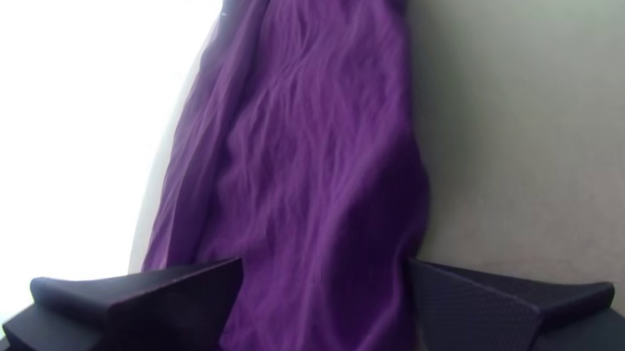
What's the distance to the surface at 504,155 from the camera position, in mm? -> 98 mm
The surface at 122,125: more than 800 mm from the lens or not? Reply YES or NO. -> NO
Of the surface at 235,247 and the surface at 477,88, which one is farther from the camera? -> The surface at 235,247
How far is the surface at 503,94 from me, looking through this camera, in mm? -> 106 mm
